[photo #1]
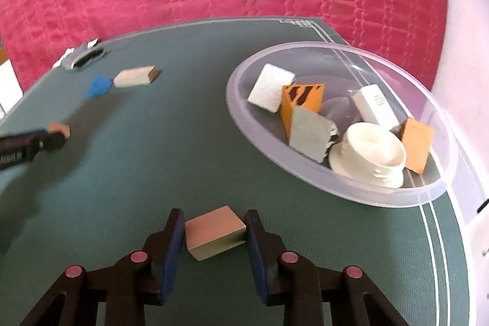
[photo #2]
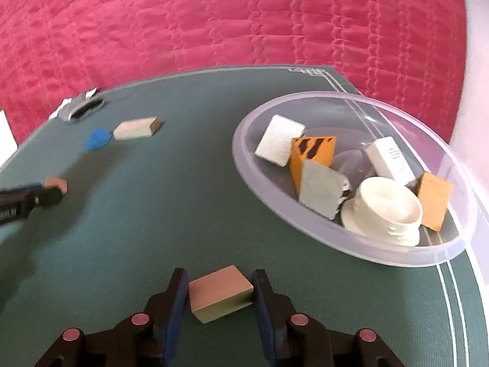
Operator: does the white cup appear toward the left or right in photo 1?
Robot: right
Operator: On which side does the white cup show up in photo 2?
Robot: right
